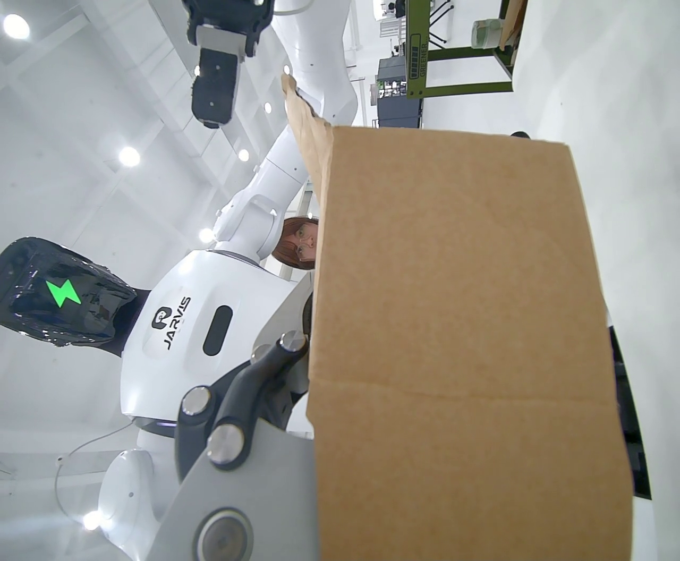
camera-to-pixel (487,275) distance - 6.3cm
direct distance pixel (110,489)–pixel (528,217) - 53.0cm
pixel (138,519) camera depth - 27.7cm
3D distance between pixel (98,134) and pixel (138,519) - 480.0cm
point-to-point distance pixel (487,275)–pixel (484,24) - 93.3cm
